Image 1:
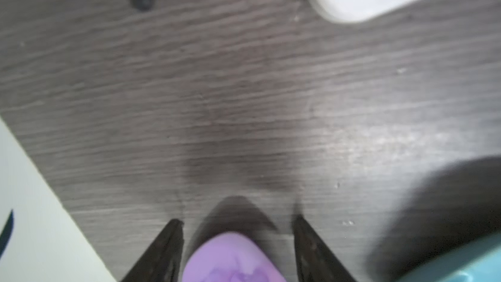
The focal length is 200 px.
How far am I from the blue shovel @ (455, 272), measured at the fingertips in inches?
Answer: 3.4 in
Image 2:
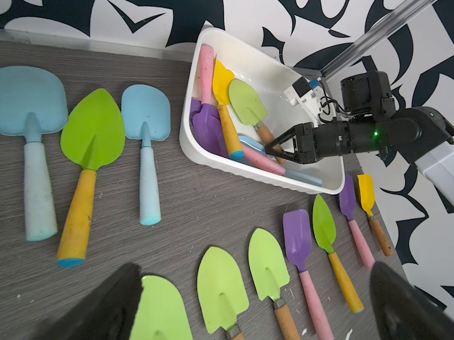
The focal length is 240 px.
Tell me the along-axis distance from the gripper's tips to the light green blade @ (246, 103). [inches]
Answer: 16.2 in
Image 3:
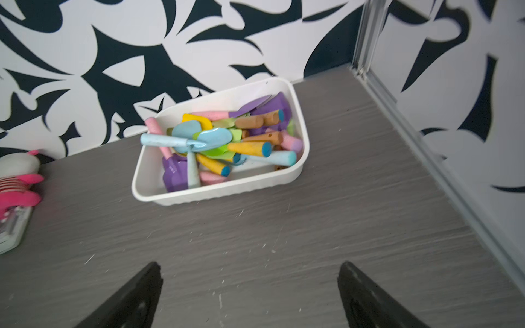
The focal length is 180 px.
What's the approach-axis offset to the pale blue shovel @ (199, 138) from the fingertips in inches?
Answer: 13.2 in
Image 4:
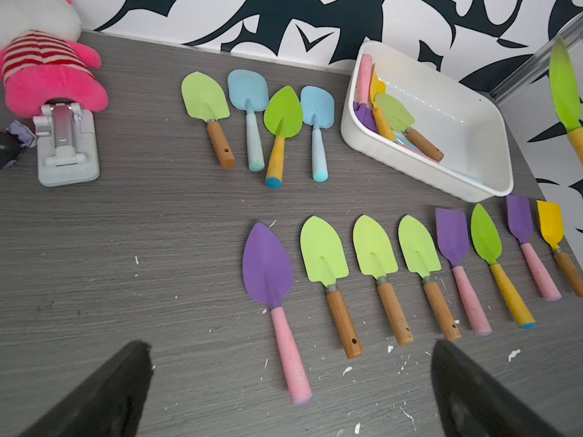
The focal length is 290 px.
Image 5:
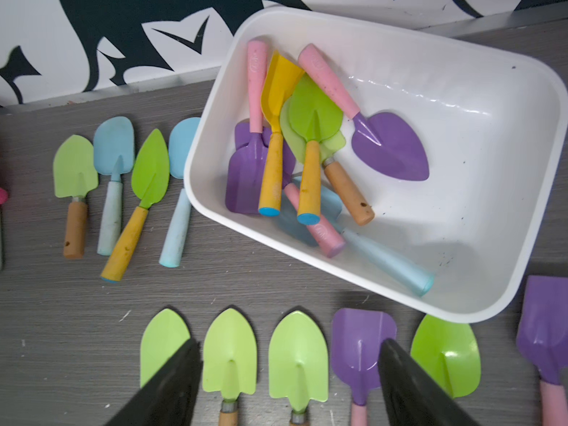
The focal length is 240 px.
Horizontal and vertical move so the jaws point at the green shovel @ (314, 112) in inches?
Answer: right by 1.0 in and up by 2.1 in
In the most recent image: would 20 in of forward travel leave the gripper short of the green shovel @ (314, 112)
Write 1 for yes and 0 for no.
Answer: 0
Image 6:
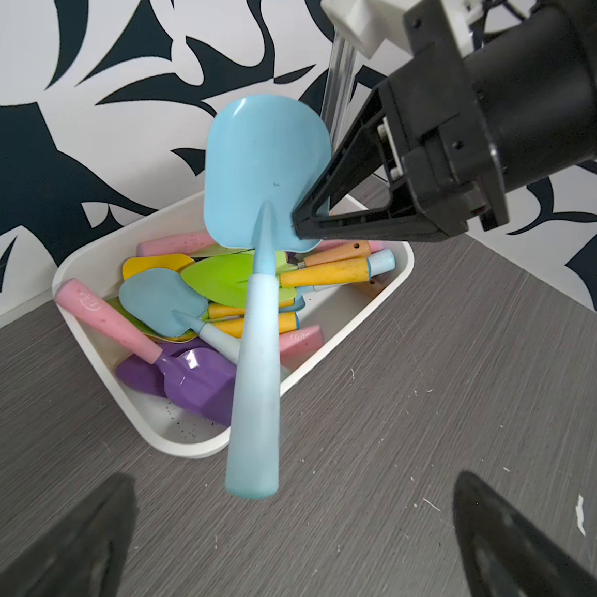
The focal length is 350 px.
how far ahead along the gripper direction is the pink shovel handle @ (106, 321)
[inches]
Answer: 8.4 in
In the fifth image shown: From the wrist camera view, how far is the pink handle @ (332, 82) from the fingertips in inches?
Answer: 11.3 in
